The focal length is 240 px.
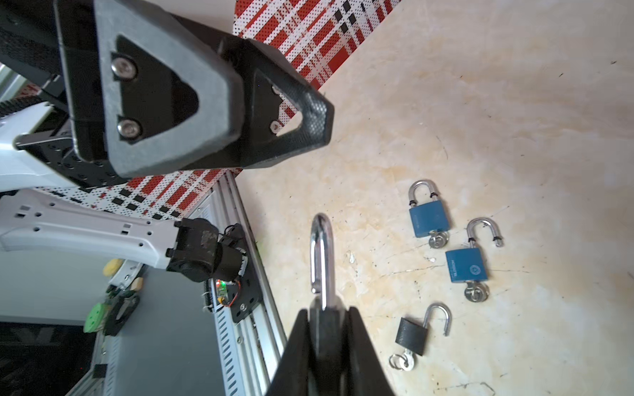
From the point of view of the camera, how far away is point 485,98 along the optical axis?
1.184 ft

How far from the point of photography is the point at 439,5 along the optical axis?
1.664ft

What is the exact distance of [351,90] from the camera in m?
0.554

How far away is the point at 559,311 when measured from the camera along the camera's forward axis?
0.757 ft

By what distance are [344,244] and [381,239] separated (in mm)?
63

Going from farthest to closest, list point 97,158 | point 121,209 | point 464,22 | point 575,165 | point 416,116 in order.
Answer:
point 121,209, point 464,22, point 416,116, point 575,165, point 97,158

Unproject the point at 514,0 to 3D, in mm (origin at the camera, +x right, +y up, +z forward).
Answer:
(352, 329, 403)

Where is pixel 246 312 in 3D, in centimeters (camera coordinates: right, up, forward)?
(-12.6, -19.3, 44.3)

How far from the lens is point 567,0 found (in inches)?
13.73

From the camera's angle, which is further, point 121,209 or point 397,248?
point 121,209

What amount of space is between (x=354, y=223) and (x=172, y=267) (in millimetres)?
300

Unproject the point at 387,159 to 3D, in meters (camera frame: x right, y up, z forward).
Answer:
(0.125, 0.065, 0.418)

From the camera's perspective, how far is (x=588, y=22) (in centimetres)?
32.0

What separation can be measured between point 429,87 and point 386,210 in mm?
236

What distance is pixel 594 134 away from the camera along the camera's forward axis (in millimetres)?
267

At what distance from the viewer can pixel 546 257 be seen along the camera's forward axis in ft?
0.824

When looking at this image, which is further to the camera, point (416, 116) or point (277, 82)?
point (416, 116)

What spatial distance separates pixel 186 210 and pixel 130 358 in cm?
35.9

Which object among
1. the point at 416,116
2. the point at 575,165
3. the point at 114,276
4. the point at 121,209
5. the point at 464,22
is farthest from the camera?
the point at 114,276

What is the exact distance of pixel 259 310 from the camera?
439 mm

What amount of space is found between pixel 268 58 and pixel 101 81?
0.071m

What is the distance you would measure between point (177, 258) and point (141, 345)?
0.377 metres

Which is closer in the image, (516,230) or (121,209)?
(516,230)
